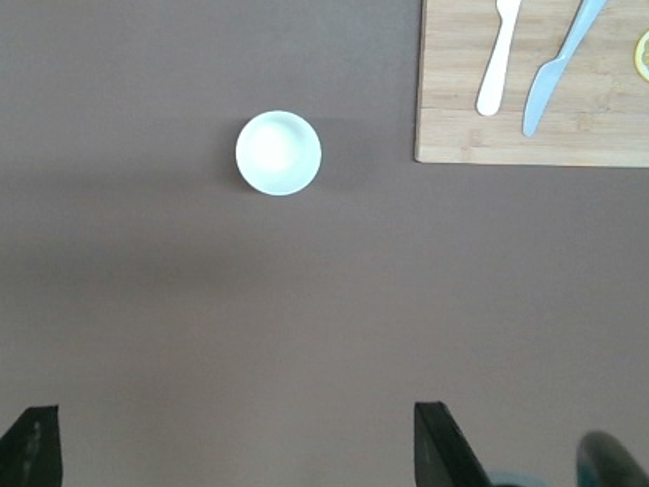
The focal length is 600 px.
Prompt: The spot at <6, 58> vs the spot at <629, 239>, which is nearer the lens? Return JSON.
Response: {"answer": "spot at <6, 58>"}

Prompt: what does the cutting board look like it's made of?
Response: Light wood, possibly bamboo

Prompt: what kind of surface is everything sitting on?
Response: A plain grey tabletop or similar flat surface

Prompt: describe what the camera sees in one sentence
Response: A small white round bowl or cup sits on a plain grey surface, with a wooden board at the top right holding a light blue knife, a white utensil and part of a lemon slice, and dark gripper parts along the bottom edge.

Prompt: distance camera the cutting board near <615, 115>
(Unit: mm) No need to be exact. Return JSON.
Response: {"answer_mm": 625}

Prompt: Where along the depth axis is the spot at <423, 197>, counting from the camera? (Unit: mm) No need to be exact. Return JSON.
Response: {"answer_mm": 640}

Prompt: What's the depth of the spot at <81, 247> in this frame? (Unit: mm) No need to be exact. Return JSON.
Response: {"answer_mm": 622}

